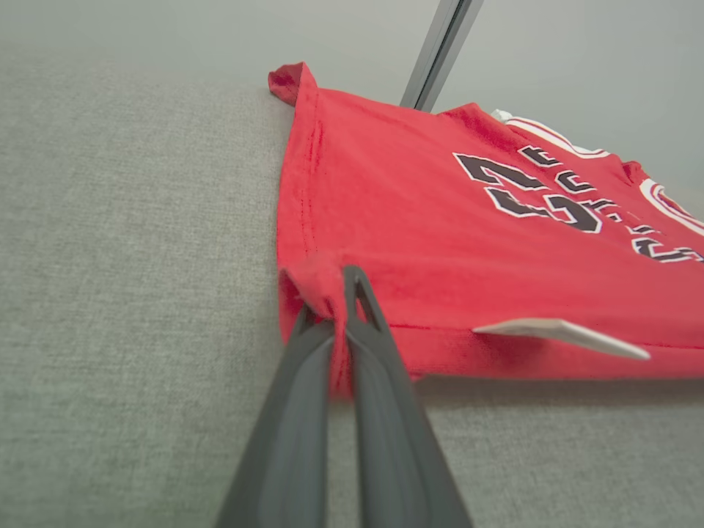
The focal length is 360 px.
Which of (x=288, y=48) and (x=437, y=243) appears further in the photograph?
(x=288, y=48)

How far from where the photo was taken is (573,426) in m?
0.145

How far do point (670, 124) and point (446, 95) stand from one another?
481 mm

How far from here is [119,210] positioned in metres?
0.155

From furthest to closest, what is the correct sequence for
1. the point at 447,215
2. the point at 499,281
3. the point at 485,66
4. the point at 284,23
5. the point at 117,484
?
the point at 485,66 → the point at 284,23 → the point at 447,215 → the point at 499,281 → the point at 117,484

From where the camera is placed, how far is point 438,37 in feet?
1.805

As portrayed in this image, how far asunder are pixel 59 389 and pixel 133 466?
3.3 centimetres

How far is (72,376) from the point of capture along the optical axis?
0.109 metres

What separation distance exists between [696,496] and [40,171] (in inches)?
12.45

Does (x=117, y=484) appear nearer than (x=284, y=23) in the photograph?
Yes

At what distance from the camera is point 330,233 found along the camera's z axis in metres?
0.165

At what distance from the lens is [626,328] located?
6.62 inches

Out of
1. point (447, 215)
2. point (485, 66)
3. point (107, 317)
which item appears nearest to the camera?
point (107, 317)

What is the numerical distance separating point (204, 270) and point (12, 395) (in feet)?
0.229

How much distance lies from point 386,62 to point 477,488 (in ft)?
1.973

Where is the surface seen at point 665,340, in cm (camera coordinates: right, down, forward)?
(15.3, 3.8, 17.3)

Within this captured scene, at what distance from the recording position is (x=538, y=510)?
0.123 meters

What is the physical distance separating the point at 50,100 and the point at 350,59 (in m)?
0.461

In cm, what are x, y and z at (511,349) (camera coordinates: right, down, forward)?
(6.3, 3.4, 14.2)

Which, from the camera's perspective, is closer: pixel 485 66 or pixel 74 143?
pixel 74 143

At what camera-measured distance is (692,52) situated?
592 mm

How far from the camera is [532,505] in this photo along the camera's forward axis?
0.404 feet

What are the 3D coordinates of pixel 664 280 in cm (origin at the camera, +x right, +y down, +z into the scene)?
(18.8, 1.0, 21.3)
